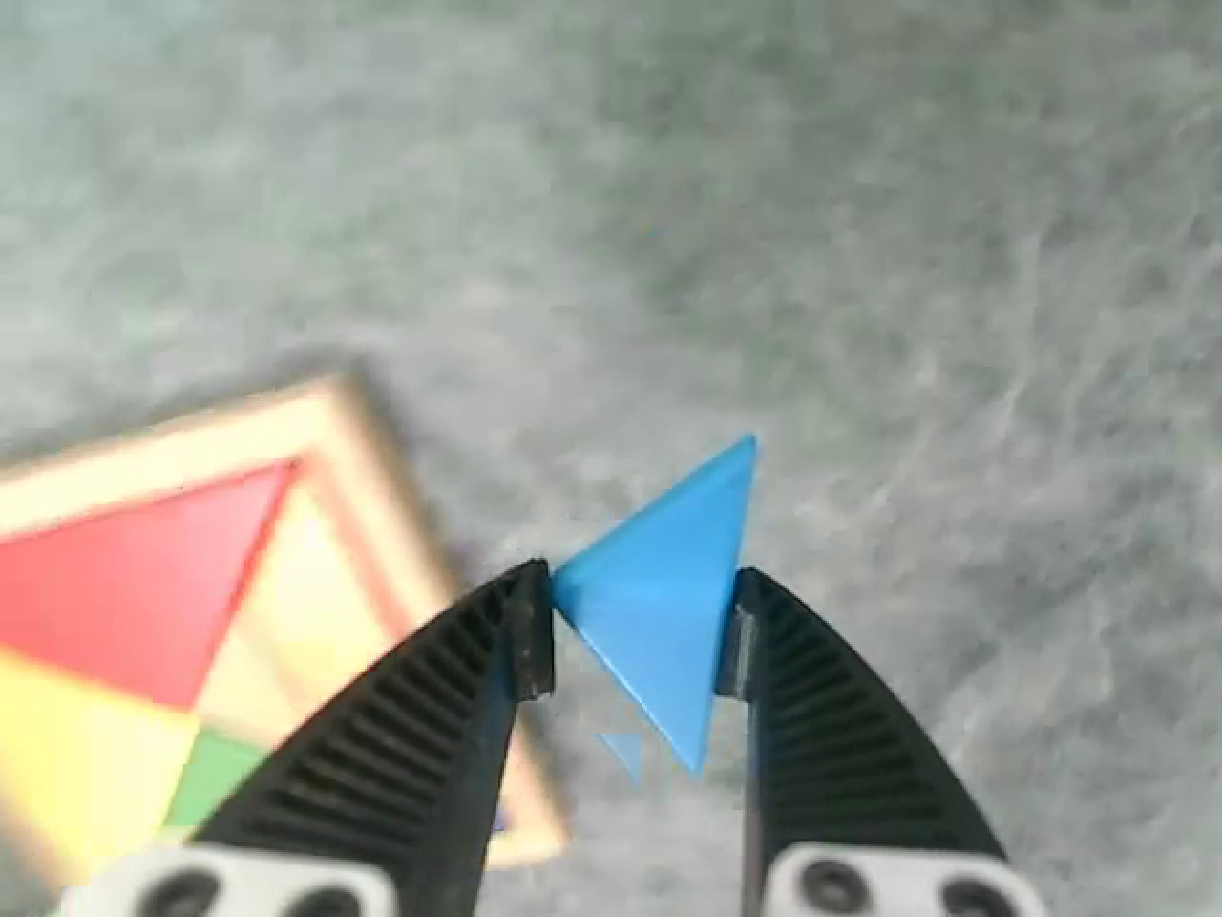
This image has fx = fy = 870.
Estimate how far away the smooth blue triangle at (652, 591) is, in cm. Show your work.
True span ~ 2.5 cm
Endpoints: (552, 574), (727, 604)
Span in the image = sqrt((727 - 552)**2 + (604 - 574)**2) = 178 px
Distance from the camera = focal length * true span / span in the image = 870 * 2.5 / 178 = 12.2 cm
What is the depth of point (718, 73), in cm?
12.7
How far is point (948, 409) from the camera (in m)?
0.15
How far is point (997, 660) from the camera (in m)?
0.18
